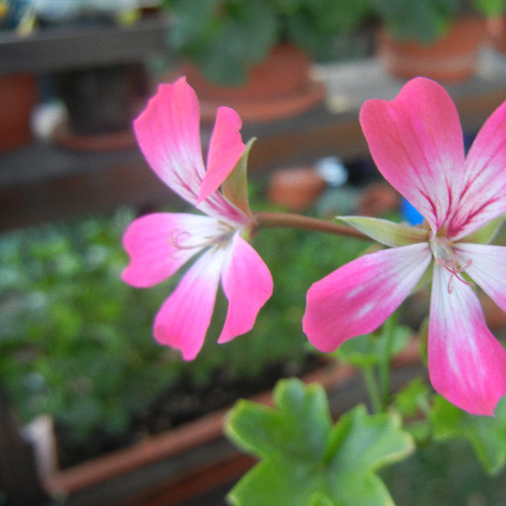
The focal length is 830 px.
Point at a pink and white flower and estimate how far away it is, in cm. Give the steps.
Location: (450, 220)
Endpoints: (450, 98), (456, 405)
Size in the image = √((456 − 450)² + (405 − 98)²) = 307 px
True size ≈ 4.3 cm
Depth = focal length × true size ÷ size in the image = 830 × 4.3 ÷ 307 = 11.6 cm
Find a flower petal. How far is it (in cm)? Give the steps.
Location: (464, 349)
Endpoints: (437, 262), (485, 412)
Size in the image = √((485 − 437)² + (412 − 262)²) = 157 px
True size ≈ 2.2 cm
Depth = focal length × true size ÷ size in the image = 830 × 2.2 ÷ 157 = 11.6 cm
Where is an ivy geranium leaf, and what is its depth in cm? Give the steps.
Location: (314, 451)
Endpoints: (229, 438), (407, 455)
Size in the image = √((407 − 229)² + (455 − 438)²) = 179 px
True size ≈ 3.3 cm
Depth = focal length × true size ÷ size in the image = 830 × 3.3 ÷ 179 = 15.3 cm
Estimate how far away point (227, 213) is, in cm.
12.9
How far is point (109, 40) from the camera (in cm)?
23.2
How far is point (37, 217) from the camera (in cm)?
23.6
